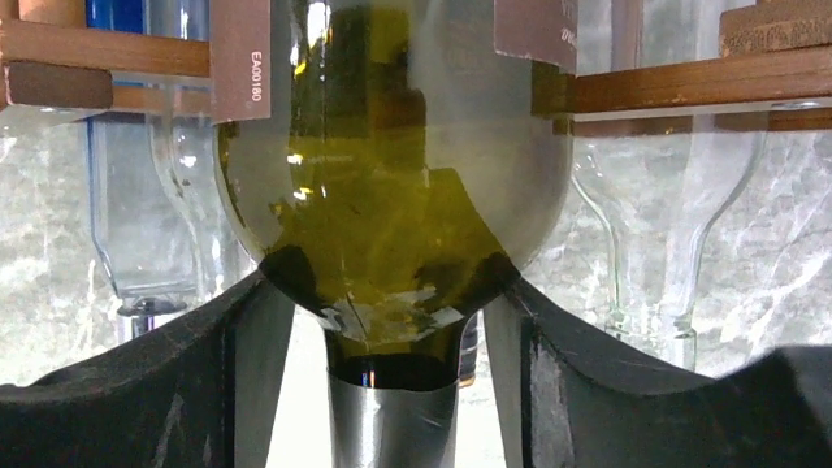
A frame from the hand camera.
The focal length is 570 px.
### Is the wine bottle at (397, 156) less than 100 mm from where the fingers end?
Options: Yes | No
Yes

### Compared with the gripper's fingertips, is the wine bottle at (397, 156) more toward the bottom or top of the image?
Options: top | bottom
top

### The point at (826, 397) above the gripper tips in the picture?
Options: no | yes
no

